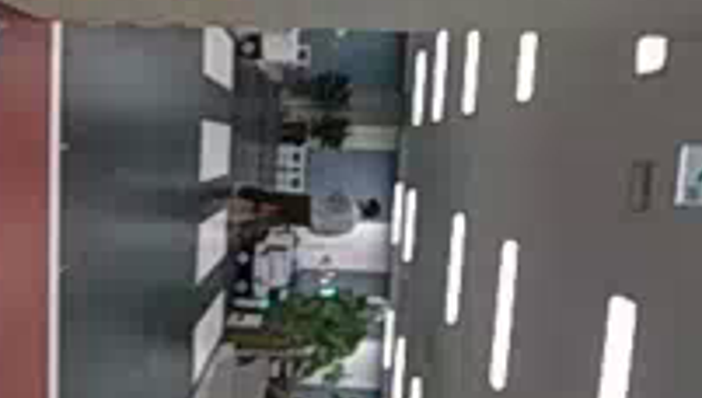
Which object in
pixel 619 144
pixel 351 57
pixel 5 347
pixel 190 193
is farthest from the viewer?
pixel 351 57

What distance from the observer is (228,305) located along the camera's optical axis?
29.779 ft

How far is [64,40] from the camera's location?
3110 mm

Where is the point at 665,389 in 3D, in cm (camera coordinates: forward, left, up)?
(366.2, -142.7, -88.3)

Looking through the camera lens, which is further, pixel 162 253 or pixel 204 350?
pixel 204 350

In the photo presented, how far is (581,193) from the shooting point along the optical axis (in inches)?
198.00

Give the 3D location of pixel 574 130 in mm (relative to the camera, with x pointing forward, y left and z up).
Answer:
(5286, -1441, 441)

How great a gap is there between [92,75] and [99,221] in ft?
2.392

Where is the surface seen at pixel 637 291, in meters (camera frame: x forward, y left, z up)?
(4.074, -1.436, -0.480)

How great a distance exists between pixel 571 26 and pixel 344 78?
1103.1 centimetres

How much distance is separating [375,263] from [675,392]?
944.9 cm

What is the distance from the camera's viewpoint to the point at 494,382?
6.741 m

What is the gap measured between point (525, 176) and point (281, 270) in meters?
4.298

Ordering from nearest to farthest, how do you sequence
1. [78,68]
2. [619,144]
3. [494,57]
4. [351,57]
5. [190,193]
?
[78,68] < [619,144] < [190,193] < [494,57] < [351,57]

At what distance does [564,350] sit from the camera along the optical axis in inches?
202.09

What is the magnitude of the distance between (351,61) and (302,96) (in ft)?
3.390

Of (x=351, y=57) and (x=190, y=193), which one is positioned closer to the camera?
(x=190, y=193)

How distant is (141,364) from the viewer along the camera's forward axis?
4682mm

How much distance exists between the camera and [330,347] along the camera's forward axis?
941.1cm

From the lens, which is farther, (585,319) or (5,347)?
(585,319)

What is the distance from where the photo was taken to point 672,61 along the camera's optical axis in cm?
391.3

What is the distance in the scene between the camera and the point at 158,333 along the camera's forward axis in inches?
205.17

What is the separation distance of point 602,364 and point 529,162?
2.258 m
